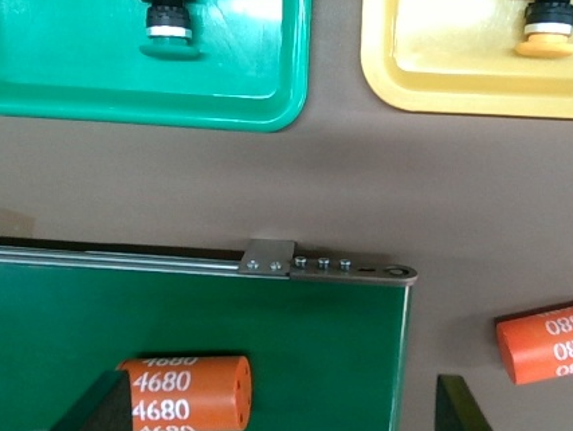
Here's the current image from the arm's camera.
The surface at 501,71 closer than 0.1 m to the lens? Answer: no
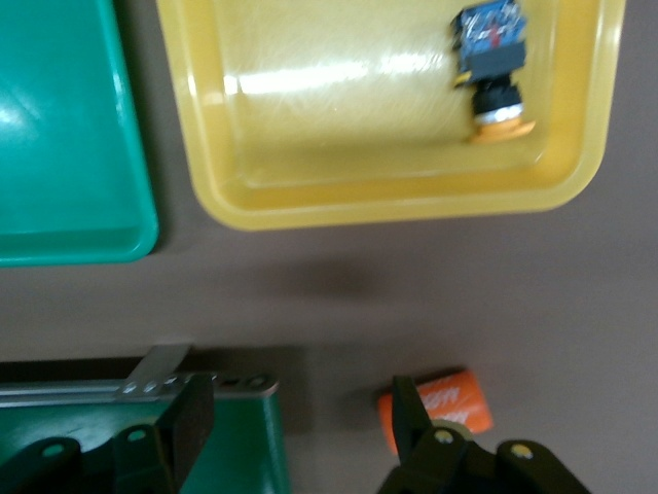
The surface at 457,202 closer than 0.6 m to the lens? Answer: yes
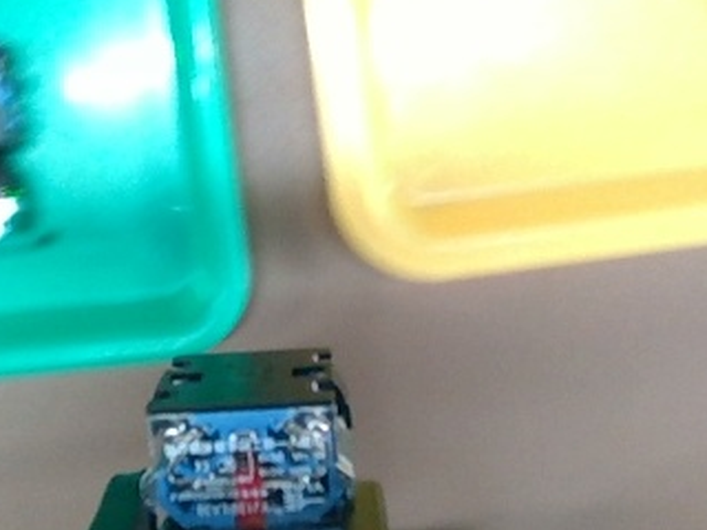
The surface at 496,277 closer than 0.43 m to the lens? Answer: yes
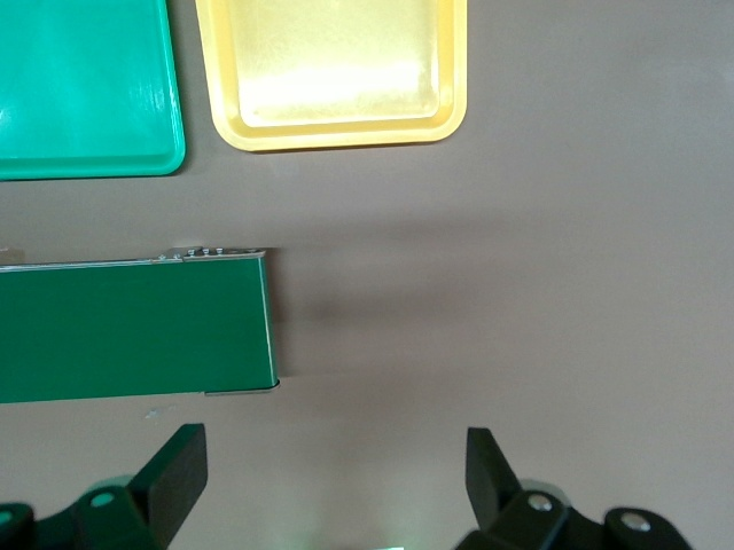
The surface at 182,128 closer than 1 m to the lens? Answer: yes
